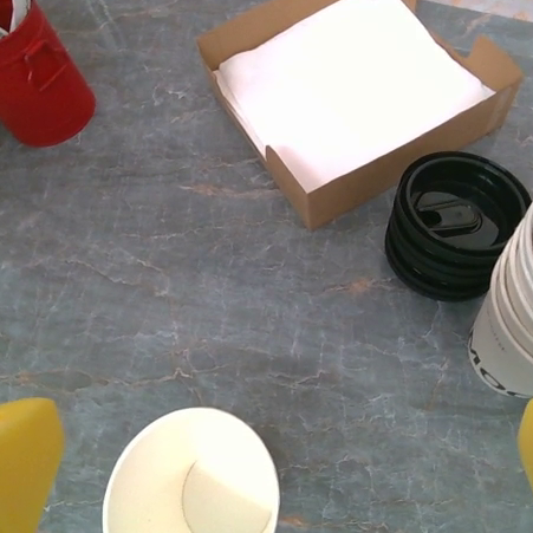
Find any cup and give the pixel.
(x=190, y=480)
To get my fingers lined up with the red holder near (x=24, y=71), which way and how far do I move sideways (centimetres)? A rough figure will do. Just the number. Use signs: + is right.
-22
